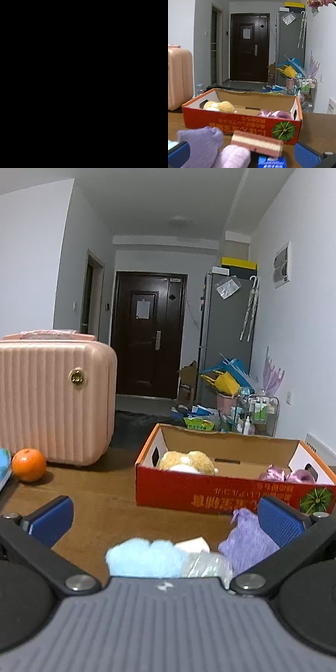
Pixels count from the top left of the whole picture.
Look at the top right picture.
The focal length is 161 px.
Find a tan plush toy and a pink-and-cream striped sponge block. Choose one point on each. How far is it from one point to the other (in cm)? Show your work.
Tan plush toy: pixel (221, 106), depth: about 49.8 cm
Pink-and-cream striped sponge block: pixel (257, 144), depth: about 29.7 cm
Difference across the image: about 11.8 cm
Depth difference = 49.8 - 29.7 = 20.1 cm
Straight-line distance = sqrt(difference across the image^2 + depth difference^2) = sqrt(11.8^2 + 20.1^2) = 23.3 cm
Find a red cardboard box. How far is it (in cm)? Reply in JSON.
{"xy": [242, 122], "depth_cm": 39.6}
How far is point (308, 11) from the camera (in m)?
2.223
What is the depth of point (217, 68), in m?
4.031
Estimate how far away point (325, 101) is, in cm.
152.8
